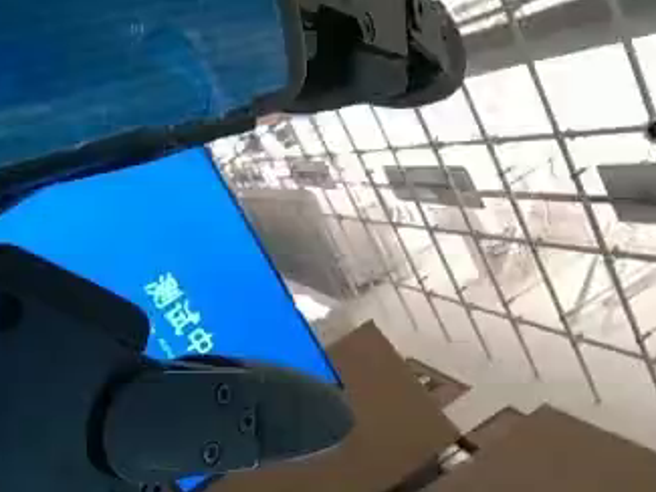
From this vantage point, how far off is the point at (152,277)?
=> It's 100.4 centimeters away.
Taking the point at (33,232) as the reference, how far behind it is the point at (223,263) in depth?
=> The point at (223,263) is 14.4 centimeters farther back.
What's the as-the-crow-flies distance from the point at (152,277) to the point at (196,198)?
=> Estimated: 11.9 centimeters.
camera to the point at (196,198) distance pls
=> Looks like 104.0 centimeters.
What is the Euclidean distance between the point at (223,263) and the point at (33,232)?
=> Just about 25.2 centimeters.
